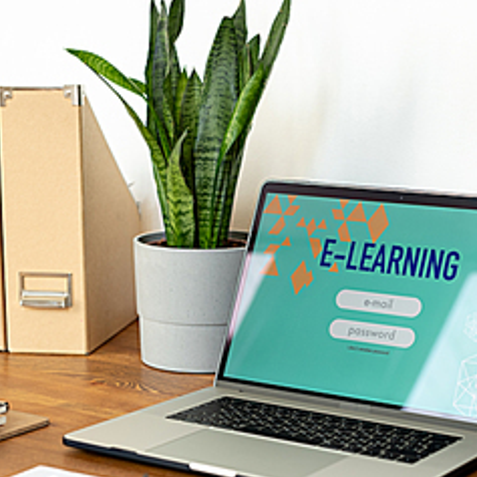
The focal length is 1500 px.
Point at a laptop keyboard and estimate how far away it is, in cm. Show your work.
Location: (319, 429)
Edges: (172, 415), (457, 439)
Size in the image = √((457 − 172)² + (439 − 415)²) = 286 px
Actual size ≈ 27.1 cm
Depth = focal length × actual size / size in the image = 1500 × 27.1 / 286 = 142.1 cm
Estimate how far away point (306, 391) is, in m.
1.52
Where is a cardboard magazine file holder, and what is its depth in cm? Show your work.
Location: (37, 230)
Edges: (29, 351), (47, 89)
Size in the image = √((47 − 29)² + (351 − 89)²) = 263 px
Actual size ≈ 30.5 cm
Depth = focal length × actual size / size in the image = 1500 × 30.5 / 263 = 174.0 cm
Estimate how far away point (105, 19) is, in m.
2.01
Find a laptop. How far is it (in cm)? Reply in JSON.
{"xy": [363, 347], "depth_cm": 150.6}
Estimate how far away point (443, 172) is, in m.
1.77
